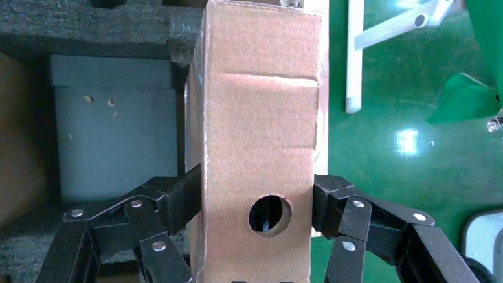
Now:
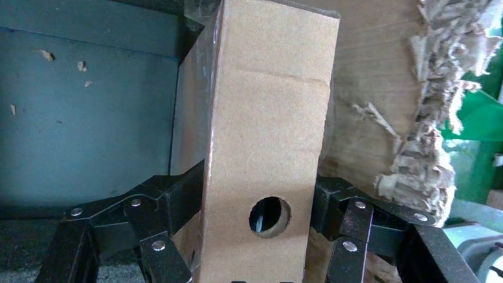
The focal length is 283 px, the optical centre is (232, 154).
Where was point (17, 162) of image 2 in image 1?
[75, 172]
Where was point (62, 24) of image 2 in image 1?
[96, 78]
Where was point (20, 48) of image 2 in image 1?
[72, 96]
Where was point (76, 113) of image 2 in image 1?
[109, 135]
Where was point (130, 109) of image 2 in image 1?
[145, 128]
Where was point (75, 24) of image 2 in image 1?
[104, 76]
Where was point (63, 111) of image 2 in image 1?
[101, 134]
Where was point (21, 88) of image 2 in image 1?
[74, 122]
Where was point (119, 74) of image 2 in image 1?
[135, 105]
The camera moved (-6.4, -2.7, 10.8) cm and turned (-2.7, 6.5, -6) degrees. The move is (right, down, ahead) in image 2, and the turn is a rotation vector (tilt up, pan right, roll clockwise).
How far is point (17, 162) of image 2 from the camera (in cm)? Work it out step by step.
In image 1: (75, 172)
Lens distortion: small
Without the rotation = (75, 172) rotated by (2.7, -6.5, 6) degrees = (30, 140)
Shift in y = 140 − 162 = -22 px
Pixels from centre = 140 − 154 = -14 px
Depth = (focal length × move down − pixels from centre × move ahead) / shift = (283 × (-2.7) − (-14) × 10.8) / (-22) = (-764.1 − (-151.2)) / (-22) = -612.9 / (-22) = 27.9 cm
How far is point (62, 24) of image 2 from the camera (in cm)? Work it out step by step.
In image 1: (96, 78)
Lens distortion: small
Without the rotation = (96, 78) rotated by (2.7, -6.5, 6) degrees = (62, 41)
Shift in y = 41 − 24 = 17 px
Pixels from centre = 41 − 154 = -113 px
Depth = (focal length × move down − pixels from centre × move ahead) / shift = (283 × (-2.7) − (-113) × 10.8) / 17 = (-764.1 − (-1220.4)) / 17 = 456.3 / 17 = 26.8 cm
